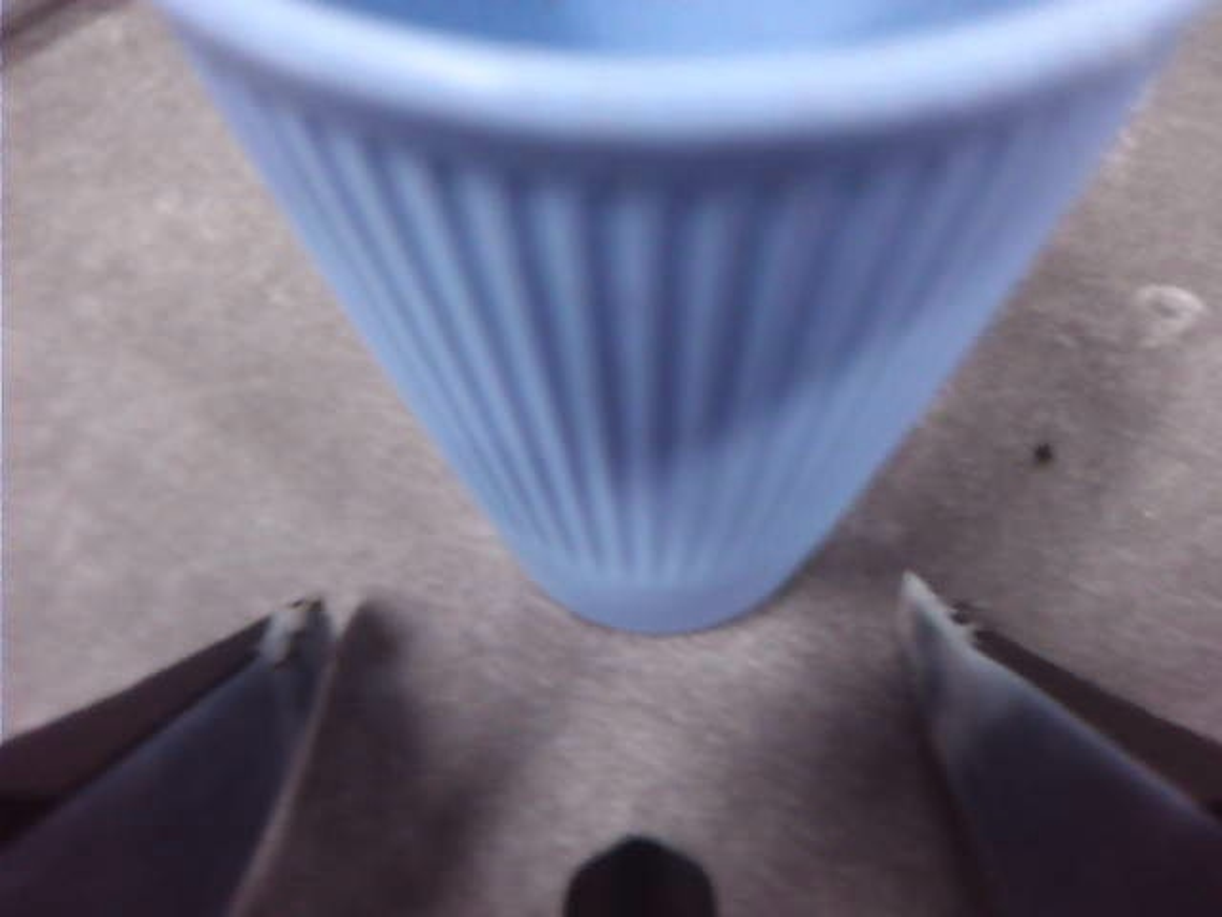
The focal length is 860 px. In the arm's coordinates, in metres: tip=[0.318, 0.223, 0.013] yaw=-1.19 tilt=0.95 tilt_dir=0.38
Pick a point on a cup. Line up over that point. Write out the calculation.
Cup: at (669, 344)
Going straight down, the gripper lands at: (625, 621)
Offset right in the image ≈ 0.001 m
Offset up in the image ≈ -0.018 m, ignoring height (the point only appears above the landing spot because of the viewpoint)
Image right, in the arm's axes = (cos(yaw), sin(yaw)) = (cos(-1.19), sin(-1.19)) = (0.372, -0.928)
Image up, in the arm's axes = (-sin(yaw), cos(yaw)) = (0.928, 0.372)
Move = offset right × image right + offset up × image up = 0.001 × (0.372, -0.928) + (-0.018) × (0.928, 0.372) = (-0.016, -0.008) m
Target = tip + move = (0.318, 0.223) + (-0.016, -0.008) = (0.302, 0.215) m
Distance to move = √((-0.016)² + (-0.008)²) = 0.018 m
Lined up before the move (within 0.02 m)? 0.018 < 0.02, so yes
